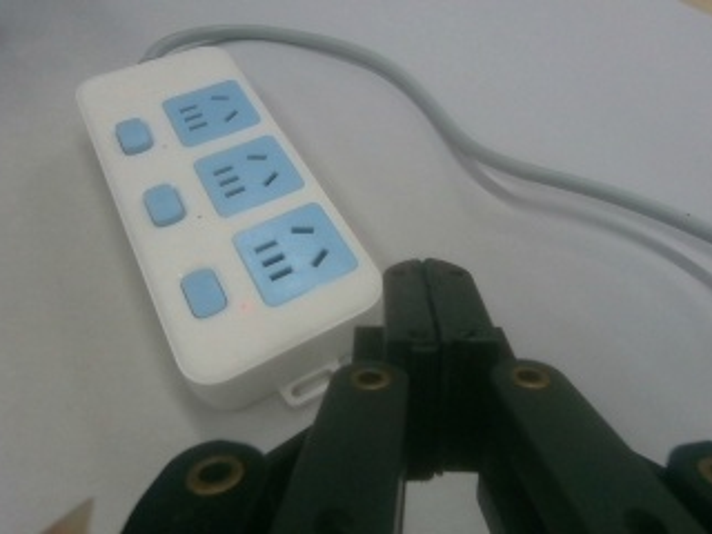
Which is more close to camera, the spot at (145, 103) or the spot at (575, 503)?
spot at (575, 503)
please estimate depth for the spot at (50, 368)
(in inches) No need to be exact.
7
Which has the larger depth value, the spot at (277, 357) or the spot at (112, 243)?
spot at (112, 243)
